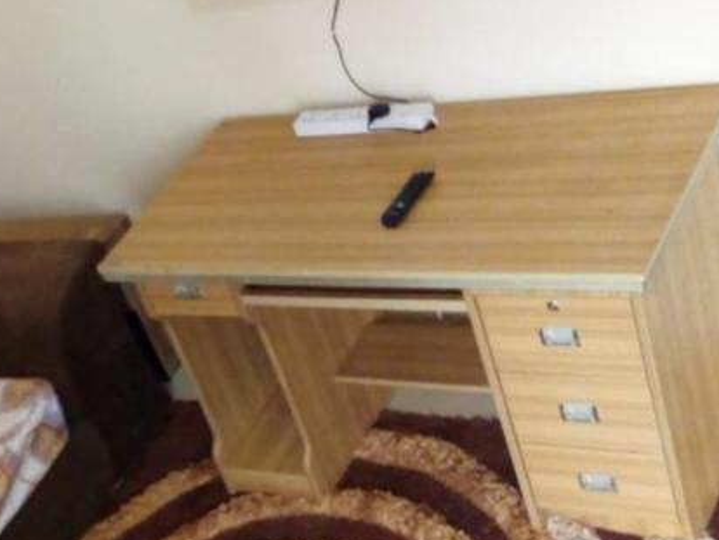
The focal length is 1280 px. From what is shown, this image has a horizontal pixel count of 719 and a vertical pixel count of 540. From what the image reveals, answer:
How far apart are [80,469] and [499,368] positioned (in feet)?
3.53

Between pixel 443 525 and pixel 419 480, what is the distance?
0.16 meters

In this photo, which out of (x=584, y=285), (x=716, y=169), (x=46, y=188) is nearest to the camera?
(x=584, y=285)

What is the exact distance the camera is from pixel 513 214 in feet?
7.56

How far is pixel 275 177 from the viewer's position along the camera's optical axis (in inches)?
106

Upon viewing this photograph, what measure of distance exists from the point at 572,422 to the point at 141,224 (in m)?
0.96

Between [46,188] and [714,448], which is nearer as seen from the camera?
[714,448]

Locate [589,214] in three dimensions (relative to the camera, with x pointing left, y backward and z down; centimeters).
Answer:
(-38, -224, -9)

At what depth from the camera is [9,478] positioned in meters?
2.67

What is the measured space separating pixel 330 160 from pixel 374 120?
0.42 feet

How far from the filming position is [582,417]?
234 centimetres

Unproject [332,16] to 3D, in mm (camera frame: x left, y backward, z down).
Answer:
(62, -2719, -515)

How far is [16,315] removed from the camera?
2824 mm

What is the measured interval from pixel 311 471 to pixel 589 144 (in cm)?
90

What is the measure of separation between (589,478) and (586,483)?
0.06 feet

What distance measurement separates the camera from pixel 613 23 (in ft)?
8.21

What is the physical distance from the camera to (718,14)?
7.93 ft

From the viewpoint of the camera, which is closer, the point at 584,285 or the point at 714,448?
the point at 584,285

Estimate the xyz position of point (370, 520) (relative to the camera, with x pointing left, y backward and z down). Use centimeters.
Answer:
(-3, -273, 53)

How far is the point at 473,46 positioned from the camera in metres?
2.64

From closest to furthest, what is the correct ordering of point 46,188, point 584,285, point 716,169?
1. point 584,285
2. point 716,169
3. point 46,188

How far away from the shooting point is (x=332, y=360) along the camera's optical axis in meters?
2.82

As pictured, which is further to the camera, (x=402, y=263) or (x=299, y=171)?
(x=299, y=171)
